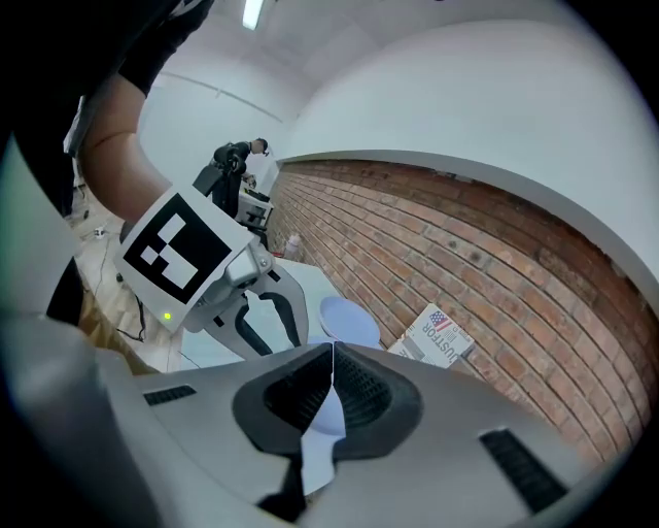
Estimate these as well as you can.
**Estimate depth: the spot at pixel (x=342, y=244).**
35.5 inches.

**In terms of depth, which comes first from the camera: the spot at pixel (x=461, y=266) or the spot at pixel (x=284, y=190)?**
The spot at pixel (x=461, y=266).

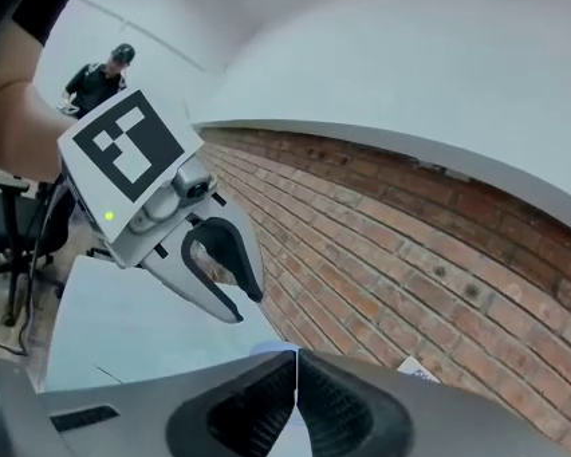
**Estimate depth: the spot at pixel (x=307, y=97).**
31.7 inches.

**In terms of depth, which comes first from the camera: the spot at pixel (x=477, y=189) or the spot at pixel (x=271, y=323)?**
The spot at pixel (x=477, y=189).

